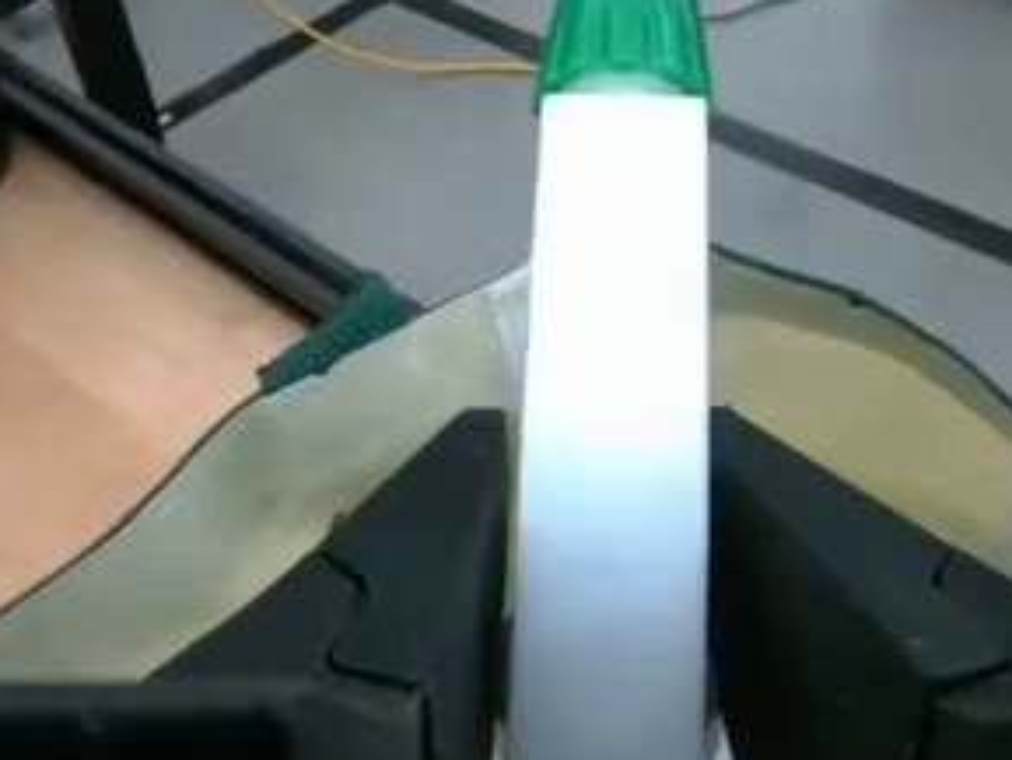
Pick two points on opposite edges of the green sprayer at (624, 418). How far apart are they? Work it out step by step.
True span ≈ 1.5 cm
Endpoints: (518, 417), (708, 420)
Apparent span = √((708 − 518)² + (420 − 417)²) = 190 px
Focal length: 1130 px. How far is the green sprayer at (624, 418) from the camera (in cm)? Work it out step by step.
Depth = focal length × true span / apparent span = 1130 × 1.5 / 190 = 8.9 cm
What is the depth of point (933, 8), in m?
2.015
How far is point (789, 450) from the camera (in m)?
0.093
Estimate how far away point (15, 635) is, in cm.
14.6
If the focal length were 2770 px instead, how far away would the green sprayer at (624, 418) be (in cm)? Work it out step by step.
Depth = focal length × true span / apparent span = 2770 × 1.5 / 190 = 21.9 cm
